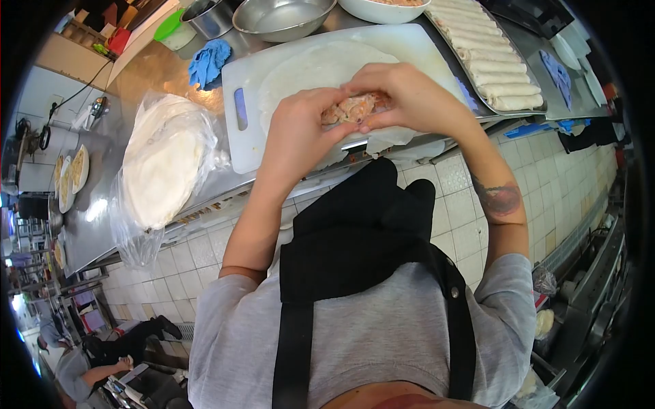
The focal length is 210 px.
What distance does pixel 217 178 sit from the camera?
0.985 ft

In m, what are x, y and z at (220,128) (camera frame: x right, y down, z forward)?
(-0.154, -0.133, 0.284)

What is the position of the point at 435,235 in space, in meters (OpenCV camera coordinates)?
(0.642, 0.125, 1.038)

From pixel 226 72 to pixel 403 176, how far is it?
3.327 feet

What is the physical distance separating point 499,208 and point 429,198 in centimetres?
44.2

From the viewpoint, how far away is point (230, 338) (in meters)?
0.164

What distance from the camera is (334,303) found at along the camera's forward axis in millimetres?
191

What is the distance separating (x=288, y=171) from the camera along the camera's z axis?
212 millimetres

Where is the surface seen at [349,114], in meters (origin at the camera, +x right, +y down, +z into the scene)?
(0.037, -0.122, 0.238)

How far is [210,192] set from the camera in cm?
30.6

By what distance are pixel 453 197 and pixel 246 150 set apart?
1.198 m

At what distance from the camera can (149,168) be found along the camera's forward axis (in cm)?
29.6

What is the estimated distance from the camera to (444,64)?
0.759ft

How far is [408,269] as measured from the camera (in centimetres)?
21.8

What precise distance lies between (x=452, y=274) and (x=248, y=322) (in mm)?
236

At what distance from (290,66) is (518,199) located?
1.273 feet

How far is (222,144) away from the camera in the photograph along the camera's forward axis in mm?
289
